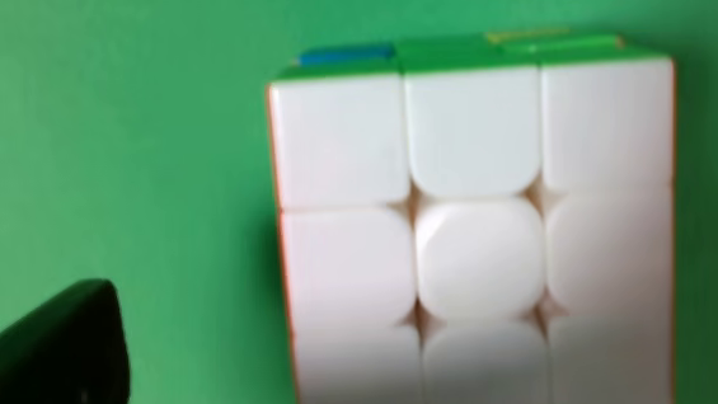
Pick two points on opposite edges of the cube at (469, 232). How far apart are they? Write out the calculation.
Actual size ≈ 6.1 cm
Edge pixels: (280, 242), (672, 223)
Size in the image = √((672 − 280)² + (242 − 223)²) = 392 px
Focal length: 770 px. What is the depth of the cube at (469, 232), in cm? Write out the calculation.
Depth = focal length × actual size / size in the image = 770 × 6.1 / 392 = 12.0 cm
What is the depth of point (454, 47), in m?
0.146
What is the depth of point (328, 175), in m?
0.118
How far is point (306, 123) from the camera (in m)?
0.117
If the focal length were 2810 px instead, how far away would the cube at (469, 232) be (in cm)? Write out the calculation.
Depth = focal length × actual size / size in the image = 2810 × 6.1 / 392 = 43.7 cm
